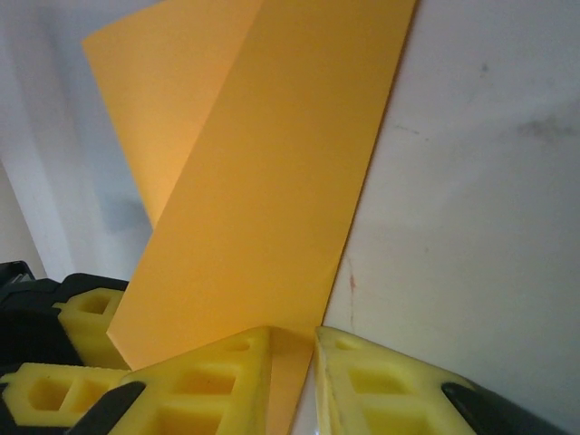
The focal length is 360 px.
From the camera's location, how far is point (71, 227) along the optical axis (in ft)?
1.005

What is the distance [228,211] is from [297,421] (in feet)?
0.256

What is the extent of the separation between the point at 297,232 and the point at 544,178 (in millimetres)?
46

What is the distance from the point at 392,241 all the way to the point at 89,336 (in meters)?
0.123

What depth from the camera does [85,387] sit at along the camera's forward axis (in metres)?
0.107

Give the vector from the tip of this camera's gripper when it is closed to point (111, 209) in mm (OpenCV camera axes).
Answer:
(-100, -38, 104)

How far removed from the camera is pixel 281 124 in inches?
2.74

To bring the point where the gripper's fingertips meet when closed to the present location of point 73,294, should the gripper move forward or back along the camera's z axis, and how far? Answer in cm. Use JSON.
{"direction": "forward", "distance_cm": 4.6}

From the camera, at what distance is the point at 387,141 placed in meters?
0.061

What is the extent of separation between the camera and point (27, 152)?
35.0 cm

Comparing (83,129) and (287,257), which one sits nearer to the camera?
(287,257)

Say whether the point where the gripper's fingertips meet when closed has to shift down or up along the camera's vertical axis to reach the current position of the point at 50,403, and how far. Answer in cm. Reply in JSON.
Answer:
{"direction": "down", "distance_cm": 2.3}

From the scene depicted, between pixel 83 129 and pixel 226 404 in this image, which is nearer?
pixel 226 404

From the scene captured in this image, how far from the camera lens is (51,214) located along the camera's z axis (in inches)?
14.32

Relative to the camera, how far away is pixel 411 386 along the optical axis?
0.213 feet

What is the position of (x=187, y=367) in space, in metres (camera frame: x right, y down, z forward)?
(-0.020, 0.030, 0.071)

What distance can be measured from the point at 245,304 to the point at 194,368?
0.022 metres

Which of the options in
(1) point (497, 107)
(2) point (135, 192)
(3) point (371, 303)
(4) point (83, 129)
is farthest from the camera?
(4) point (83, 129)

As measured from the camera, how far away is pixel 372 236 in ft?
0.230

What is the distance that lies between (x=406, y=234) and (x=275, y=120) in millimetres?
33

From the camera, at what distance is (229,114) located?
0.239 ft

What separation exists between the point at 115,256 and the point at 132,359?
0.141 m

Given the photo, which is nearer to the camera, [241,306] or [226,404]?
[226,404]

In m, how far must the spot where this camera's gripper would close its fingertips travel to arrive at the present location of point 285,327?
0.007

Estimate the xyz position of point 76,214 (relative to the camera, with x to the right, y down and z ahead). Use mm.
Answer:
(-161, -2, 269)

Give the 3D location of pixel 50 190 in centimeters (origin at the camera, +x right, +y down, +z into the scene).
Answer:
(-21.9, -2.5, 32.4)

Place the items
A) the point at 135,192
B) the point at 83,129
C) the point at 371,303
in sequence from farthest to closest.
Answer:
1. the point at 83,129
2. the point at 135,192
3. the point at 371,303
